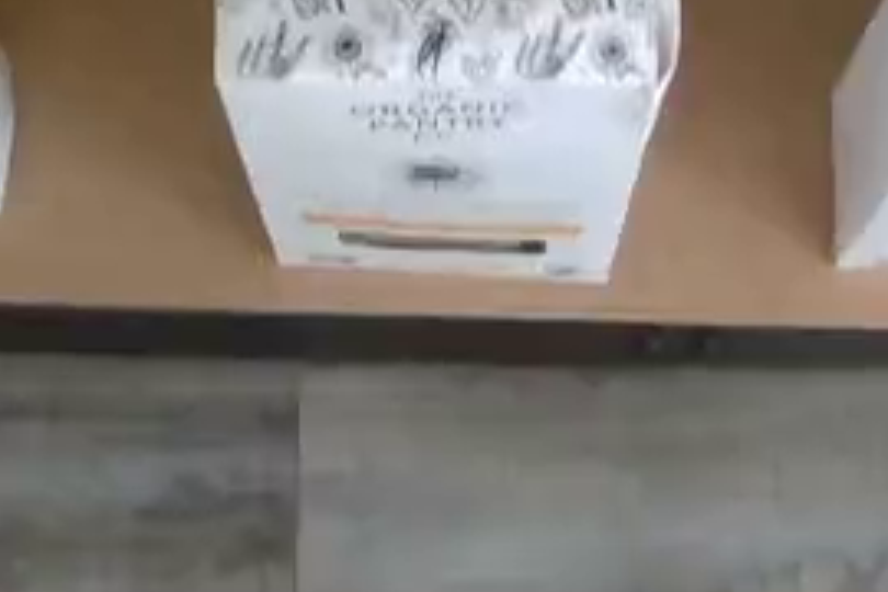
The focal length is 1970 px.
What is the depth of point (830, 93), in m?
0.719
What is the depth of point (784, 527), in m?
0.765
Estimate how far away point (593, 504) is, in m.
0.767
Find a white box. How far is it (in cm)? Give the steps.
Pixel: (448, 44)
Edge pixels: (217, 62), (670, 81)
Apparent size = √((670 - 217)² + (81 - 62)²) = 453 px
Physical size ≈ 12.1 cm
Depth = focal length · physical size / apparent size = 1970 · 12.1 / 453 = 52.6 cm
